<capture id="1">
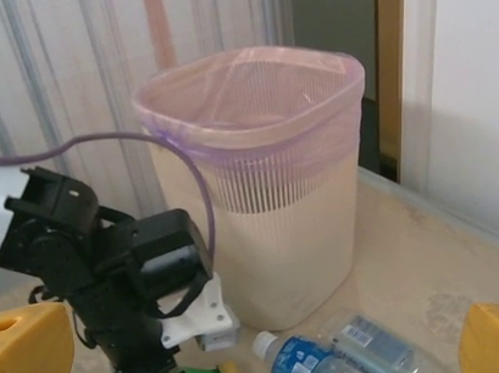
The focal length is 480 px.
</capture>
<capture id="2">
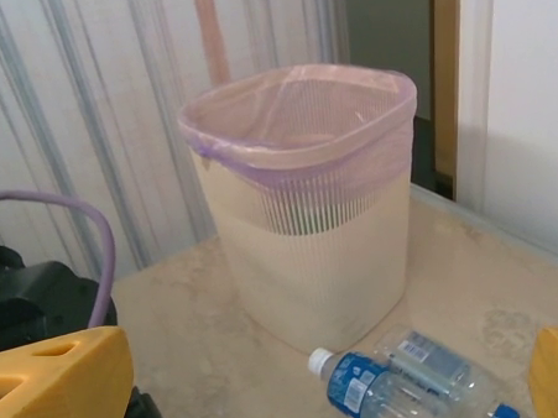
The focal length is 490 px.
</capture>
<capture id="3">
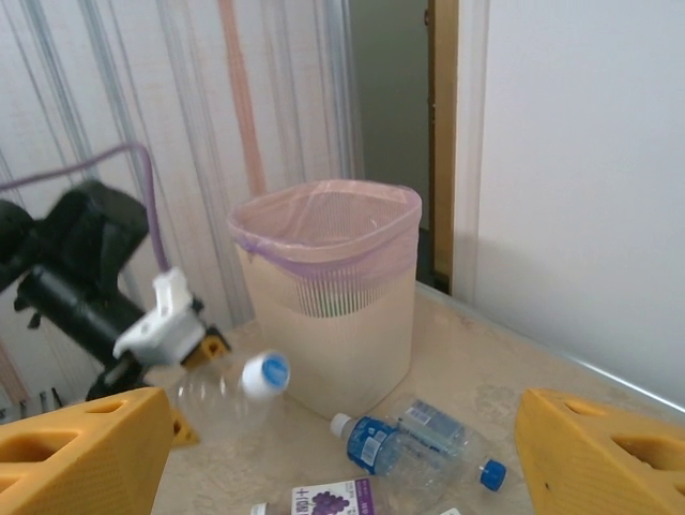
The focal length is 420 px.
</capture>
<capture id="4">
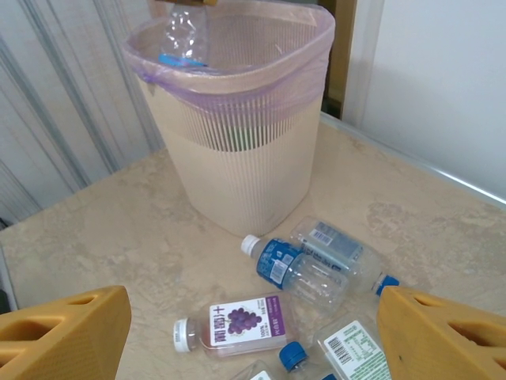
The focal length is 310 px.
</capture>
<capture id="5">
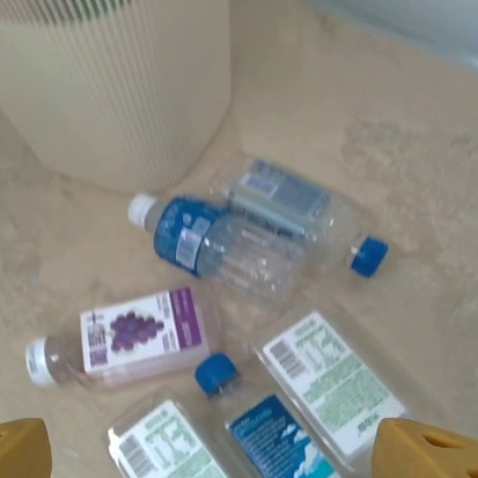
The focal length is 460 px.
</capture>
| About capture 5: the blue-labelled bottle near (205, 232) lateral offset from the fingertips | Left: 0.6 centimeters |
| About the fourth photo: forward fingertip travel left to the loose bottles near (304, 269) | 26.0 centimeters |
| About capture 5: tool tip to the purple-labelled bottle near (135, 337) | 26.9 centimeters |
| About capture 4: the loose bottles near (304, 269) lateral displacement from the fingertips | Right: 6.9 centimeters |
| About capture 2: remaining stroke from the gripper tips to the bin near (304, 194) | 35.4 centimeters |
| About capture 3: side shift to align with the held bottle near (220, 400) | Left: 10.5 centimeters |
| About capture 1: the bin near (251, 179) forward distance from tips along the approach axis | 35.2 centimeters |
